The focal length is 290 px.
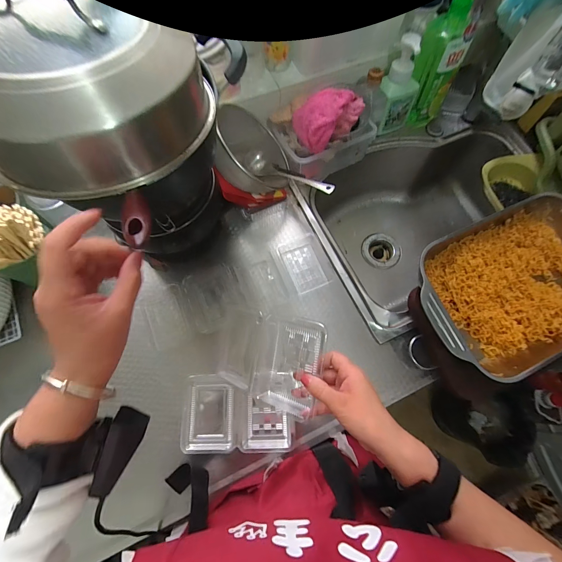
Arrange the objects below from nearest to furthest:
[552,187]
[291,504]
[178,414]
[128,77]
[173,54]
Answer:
[128,77] → [173,54] → [291,504] → [178,414] → [552,187]

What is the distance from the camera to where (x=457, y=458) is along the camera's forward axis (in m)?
1.122

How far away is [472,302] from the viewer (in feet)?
1.670

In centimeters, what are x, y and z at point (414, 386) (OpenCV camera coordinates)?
(23.8, 18.9, 51.6)

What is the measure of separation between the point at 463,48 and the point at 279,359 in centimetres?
69.9

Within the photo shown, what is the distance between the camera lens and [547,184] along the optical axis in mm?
663

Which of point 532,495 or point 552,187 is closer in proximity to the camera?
point 552,187

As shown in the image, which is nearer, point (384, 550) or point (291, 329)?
point (384, 550)

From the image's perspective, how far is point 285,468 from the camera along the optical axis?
397mm

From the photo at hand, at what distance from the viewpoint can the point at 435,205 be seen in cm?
87.7

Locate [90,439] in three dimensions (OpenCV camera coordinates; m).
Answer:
(-0.159, 0.132, 0.241)

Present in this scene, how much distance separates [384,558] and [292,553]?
6.6 cm

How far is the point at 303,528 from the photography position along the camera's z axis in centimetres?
23.3

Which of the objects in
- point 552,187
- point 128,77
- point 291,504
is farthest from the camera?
point 552,187

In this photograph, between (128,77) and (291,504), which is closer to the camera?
(128,77)

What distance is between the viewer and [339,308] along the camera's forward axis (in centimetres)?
55.8

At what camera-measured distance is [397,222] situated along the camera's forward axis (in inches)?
34.46

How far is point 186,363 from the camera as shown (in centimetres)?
50.9

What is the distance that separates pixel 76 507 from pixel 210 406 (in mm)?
256

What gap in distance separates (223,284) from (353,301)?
0.255 m

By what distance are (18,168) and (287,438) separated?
19.24 inches

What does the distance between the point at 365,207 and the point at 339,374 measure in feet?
2.158

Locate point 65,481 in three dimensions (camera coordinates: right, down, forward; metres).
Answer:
(-0.171, 0.159, 0.229)
